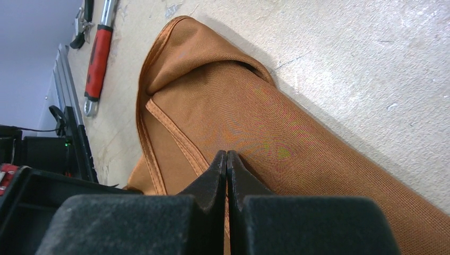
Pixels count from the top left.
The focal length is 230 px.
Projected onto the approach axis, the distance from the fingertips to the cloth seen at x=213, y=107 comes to thirty millimetres.
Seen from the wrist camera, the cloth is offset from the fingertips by ten millimetres to the left.
